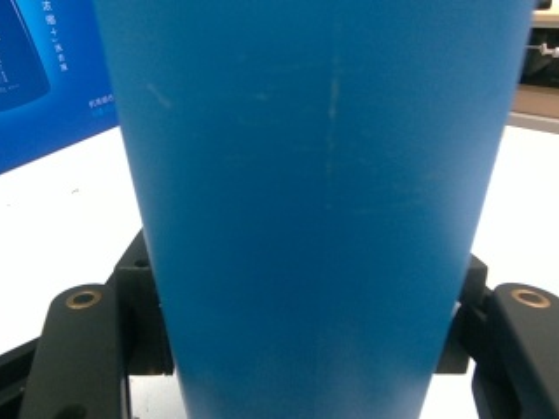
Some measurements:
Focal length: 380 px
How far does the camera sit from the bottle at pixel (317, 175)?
4.5 centimetres
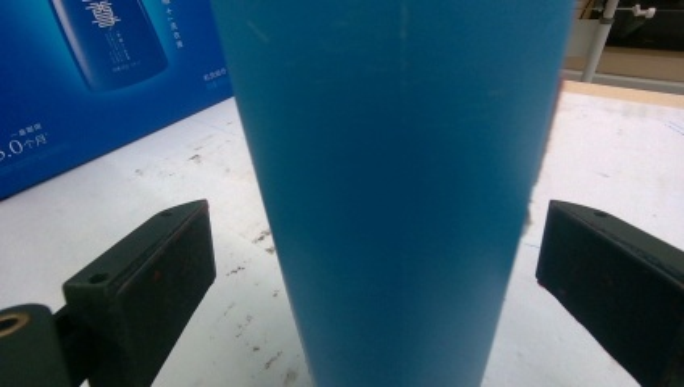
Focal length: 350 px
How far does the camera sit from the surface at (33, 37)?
26.9 centimetres
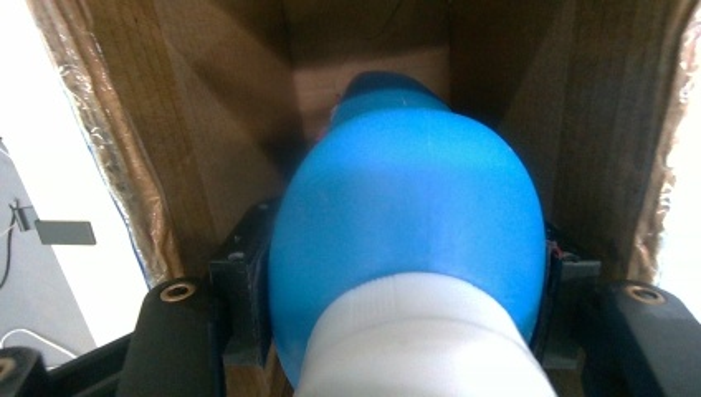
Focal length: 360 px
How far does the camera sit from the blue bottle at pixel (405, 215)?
6.3 centimetres
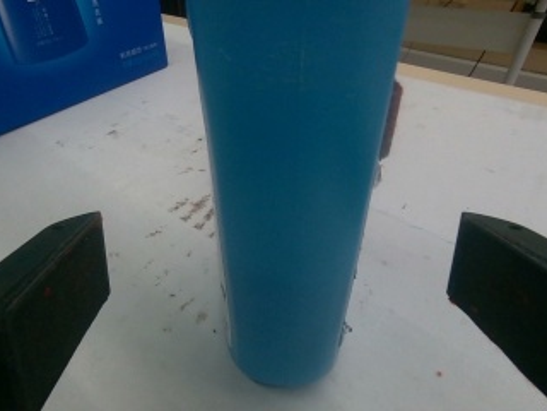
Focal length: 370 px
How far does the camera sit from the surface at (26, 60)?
33.1 centimetres
